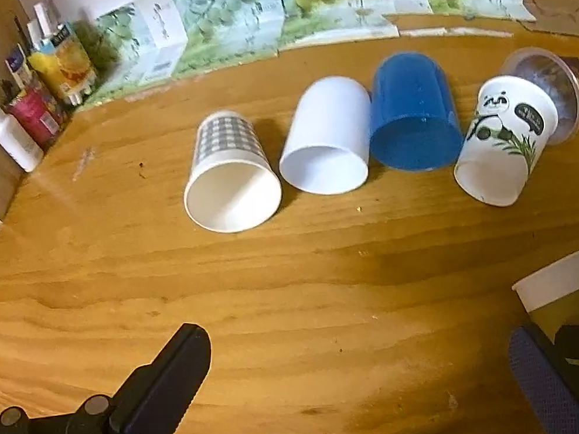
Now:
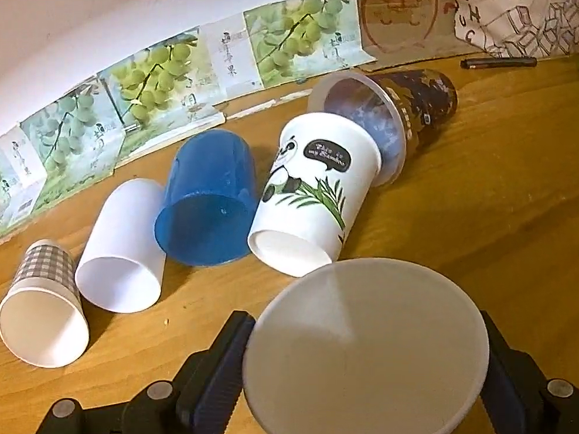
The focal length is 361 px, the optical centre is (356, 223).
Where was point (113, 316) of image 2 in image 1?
[299, 194]
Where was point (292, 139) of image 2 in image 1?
[503, 94]
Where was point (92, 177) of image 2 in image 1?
[252, 53]
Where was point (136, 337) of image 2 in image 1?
[326, 217]
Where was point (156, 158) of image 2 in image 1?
[330, 51]
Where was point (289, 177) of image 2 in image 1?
[503, 127]
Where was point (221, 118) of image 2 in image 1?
[394, 31]
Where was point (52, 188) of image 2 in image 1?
[197, 54]
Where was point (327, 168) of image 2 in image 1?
[530, 129]
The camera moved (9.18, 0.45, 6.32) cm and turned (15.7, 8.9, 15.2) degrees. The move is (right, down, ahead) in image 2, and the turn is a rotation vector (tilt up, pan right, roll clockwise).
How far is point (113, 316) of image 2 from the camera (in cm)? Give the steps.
Match in image 1: (299, 194)
Lens distortion: too large to triangulate
Depth ≈ 21.5 cm
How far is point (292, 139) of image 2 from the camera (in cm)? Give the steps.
Match in image 1: (503, 94)
Lens distortion: too large to triangulate
Depth ≈ 22.0 cm
